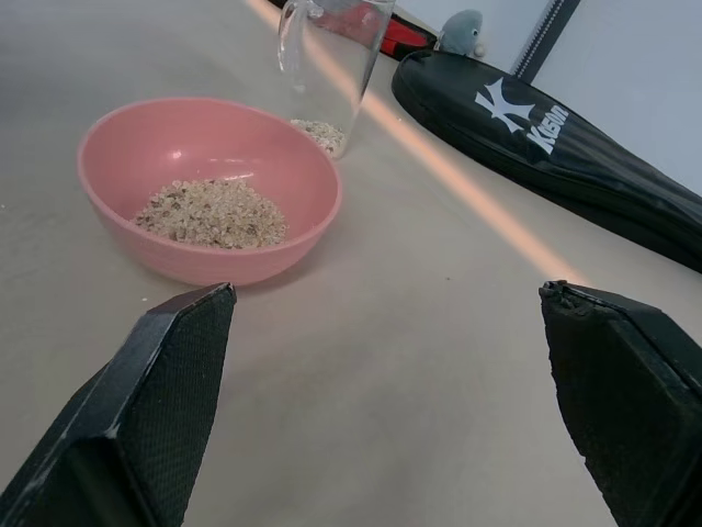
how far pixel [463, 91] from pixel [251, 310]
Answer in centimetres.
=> 38.3
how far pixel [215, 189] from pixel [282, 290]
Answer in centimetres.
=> 8.7
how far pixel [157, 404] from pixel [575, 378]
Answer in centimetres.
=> 7.5
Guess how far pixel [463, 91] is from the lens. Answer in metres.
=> 0.488
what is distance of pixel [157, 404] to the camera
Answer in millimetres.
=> 63
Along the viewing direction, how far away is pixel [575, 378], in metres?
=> 0.083
